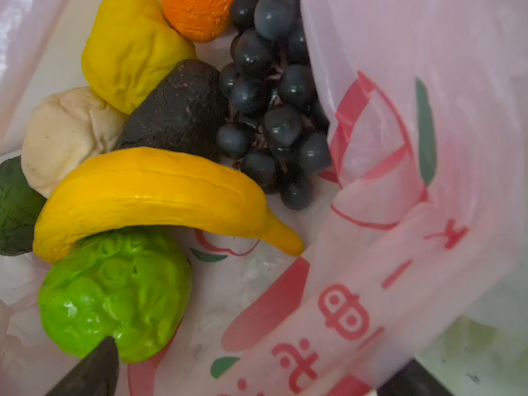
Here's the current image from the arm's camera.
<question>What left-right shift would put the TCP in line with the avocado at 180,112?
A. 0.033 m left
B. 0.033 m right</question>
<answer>A</answer>
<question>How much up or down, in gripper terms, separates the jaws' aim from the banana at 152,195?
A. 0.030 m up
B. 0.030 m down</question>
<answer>A</answer>
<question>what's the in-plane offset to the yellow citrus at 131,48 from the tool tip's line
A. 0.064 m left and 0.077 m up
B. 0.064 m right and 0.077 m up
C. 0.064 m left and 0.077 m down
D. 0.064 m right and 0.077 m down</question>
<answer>A</answer>
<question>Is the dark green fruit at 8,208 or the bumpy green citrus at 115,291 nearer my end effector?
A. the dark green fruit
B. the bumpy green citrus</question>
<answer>B</answer>
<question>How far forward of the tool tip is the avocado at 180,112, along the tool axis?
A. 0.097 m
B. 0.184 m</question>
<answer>A</answer>
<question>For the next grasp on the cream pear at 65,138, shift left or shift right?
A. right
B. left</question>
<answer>B</answer>
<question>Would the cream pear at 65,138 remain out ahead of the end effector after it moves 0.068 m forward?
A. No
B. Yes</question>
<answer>B</answer>
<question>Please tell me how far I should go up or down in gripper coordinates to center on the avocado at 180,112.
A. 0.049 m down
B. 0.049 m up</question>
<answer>B</answer>
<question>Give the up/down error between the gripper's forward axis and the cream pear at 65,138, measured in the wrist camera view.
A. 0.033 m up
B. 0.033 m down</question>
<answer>A</answer>
